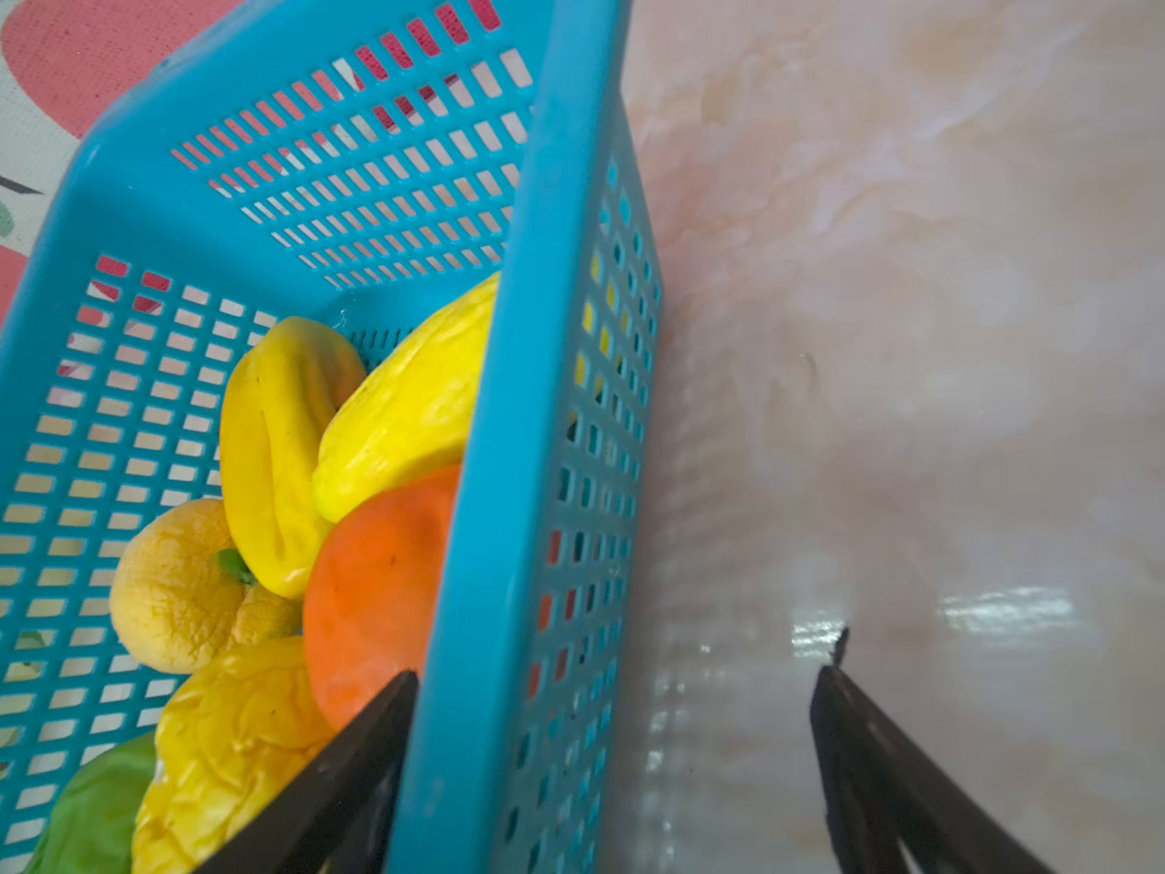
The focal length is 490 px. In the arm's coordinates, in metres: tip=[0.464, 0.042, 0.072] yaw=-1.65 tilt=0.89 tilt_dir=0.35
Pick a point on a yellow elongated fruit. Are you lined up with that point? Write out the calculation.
Yellow elongated fruit: at (295, 377)
Going straight down, the gripper lands at: (609, 695)
Gap right in the image ≈ -0.128 m
Gap up in the image ≈ 0.086 m
Image right, in the arm's axes = (cos(yaw), sin(yaw)) = (cos(-1.65), sin(-1.65)) = (-0.079, -0.997)
Image up, in the arm's axes = (-sin(yaw), cos(yaw)) = (0.997, -0.079)
Move = gap right * image right + gap up * image up = -0.128 * (-0.079, -0.997) + 0.086 * (0.997, -0.079) = (0.096, 0.121) m
Goal = tip + move = (0.464, 0.042) + (0.096, 0.121) = (0.560, 0.163) m
Distance to move = sqrt(0.096^2 + 0.121^2) = 0.154 m
Lined up (within 0.02 m)? 0.154 >= 0.02, so no
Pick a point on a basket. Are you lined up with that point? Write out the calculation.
Basket: at (353, 156)
Going straight down, the gripper lands at: (609, 695)
Gap right in the image ≈ -0.092 m
Gap up in the image ≈ 0.152 m
Image right, in the arm's axes = (cos(yaw), sin(yaw)) = (cos(-1.65), sin(-1.65)) = (-0.079, -0.997)
Image up, in the arm's axes = (-sin(yaw), cos(yaw)) = (0.997, -0.079)
Move = gap right * image right + gap up * image up = -0.092 * (-0.079, -0.997) + 0.152 * (0.997, -0.079) = (0.159, 0.080) m
Goal = tip + move = (0.464, 0.042) + (0.159, 0.080) = (0.623, 0.122) m
Distance to move = sqrt(0.159^2 + 0.080^2) = 0.178 m
Lined up (within 0.02 m)? 0.178 >= 0.02, so no
